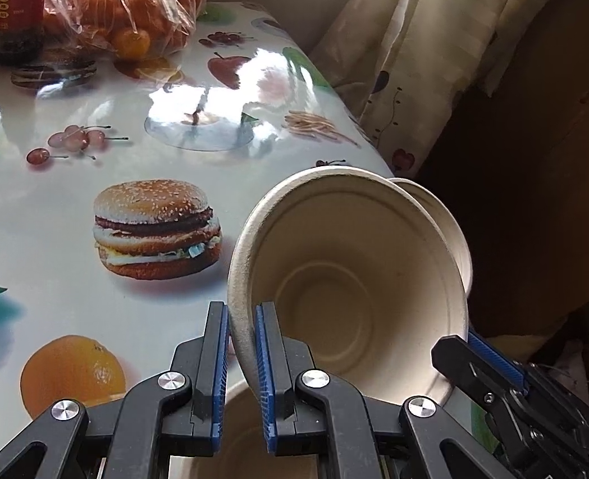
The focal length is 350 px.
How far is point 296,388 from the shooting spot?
3.21 inches

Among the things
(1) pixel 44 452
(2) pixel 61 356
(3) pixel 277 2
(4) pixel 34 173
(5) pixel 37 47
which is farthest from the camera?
(3) pixel 277 2

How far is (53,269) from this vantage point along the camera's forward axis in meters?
0.179

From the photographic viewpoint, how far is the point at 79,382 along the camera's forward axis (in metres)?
0.158

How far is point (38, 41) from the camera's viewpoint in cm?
23.7

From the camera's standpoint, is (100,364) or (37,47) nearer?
(100,364)

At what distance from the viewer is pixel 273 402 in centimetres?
7.7

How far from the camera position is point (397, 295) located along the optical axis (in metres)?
0.193

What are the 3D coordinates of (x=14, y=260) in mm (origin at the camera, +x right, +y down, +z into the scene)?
(-176, 16, 166)

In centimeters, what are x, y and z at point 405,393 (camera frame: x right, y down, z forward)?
(5.9, 7.8, 15.9)

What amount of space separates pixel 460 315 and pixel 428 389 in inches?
1.69

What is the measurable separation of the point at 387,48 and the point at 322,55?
23.2 centimetres

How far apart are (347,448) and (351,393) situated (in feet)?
0.063

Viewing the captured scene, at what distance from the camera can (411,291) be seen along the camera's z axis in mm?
189

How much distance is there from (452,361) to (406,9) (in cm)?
51.1

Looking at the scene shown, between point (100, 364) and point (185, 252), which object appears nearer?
point (100, 364)

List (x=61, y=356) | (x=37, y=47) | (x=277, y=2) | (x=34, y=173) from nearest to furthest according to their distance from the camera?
(x=61, y=356)
(x=34, y=173)
(x=37, y=47)
(x=277, y=2)

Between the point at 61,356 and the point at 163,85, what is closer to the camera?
the point at 61,356

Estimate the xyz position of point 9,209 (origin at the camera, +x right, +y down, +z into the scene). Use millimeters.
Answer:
(-194, -19, 177)

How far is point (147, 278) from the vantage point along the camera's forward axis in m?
0.211

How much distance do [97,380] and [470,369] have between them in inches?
7.78

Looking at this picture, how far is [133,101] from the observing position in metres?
0.282

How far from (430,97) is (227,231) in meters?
0.446
